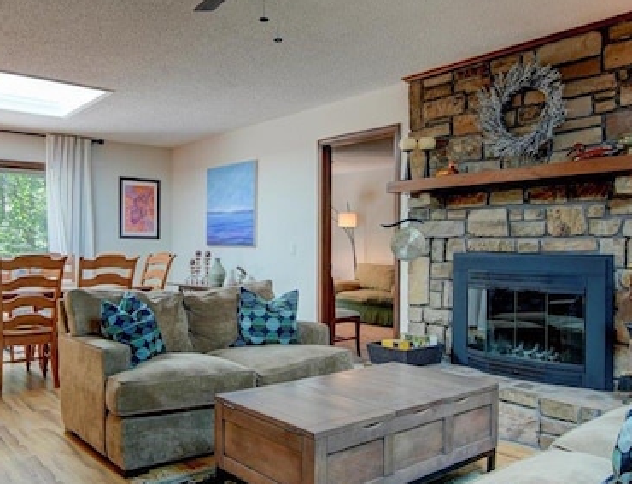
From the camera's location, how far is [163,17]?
3314 mm

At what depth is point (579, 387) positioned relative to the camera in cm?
364

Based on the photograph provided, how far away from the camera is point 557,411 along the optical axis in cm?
338

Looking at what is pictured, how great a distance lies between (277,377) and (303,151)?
3030mm

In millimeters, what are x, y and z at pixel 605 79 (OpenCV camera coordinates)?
(1720, -969, 3718)

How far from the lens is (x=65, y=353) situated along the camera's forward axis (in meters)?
3.19

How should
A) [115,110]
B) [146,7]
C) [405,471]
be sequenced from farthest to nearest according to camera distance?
[115,110] → [146,7] → [405,471]

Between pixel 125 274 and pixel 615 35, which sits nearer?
pixel 615 35

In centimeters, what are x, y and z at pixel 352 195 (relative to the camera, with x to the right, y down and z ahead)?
(52, -69, 882)

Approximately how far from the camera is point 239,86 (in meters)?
4.77

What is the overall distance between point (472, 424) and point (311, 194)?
10.7 feet

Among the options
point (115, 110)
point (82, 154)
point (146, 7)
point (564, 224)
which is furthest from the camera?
point (82, 154)

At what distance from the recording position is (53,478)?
8.60 ft

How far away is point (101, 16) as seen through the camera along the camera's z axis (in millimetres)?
3245

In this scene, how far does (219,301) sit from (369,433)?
1.81m

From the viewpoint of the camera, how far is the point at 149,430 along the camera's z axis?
274 cm

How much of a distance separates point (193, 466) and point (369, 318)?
4.60 meters

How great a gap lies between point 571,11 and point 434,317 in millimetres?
2193

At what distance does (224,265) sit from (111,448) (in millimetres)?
3970

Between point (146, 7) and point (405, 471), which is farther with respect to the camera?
point (146, 7)

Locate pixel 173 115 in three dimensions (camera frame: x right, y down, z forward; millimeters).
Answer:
(-1465, -1280, 5712)

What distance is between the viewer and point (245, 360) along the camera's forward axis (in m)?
3.32

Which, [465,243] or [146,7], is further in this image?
[465,243]
